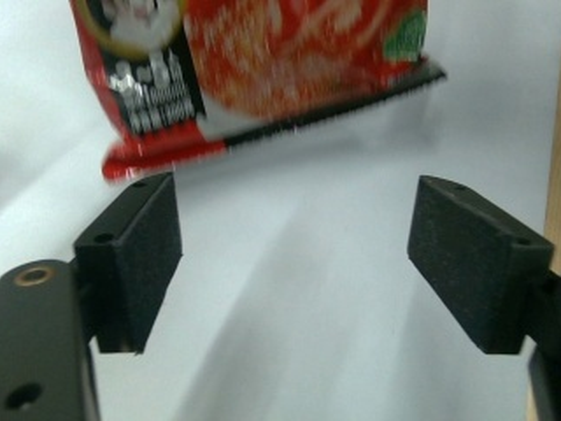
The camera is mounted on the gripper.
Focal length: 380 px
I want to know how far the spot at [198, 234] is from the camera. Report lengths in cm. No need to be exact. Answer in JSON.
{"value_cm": 17}

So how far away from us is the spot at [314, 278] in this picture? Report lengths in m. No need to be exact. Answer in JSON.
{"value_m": 0.16}

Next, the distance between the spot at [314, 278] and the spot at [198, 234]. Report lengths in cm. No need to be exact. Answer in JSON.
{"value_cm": 5}

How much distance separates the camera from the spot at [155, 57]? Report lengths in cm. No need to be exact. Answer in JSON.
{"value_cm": 15}

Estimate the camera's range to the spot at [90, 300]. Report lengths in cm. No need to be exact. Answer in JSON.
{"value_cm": 7}

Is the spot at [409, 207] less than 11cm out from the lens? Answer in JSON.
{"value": false}

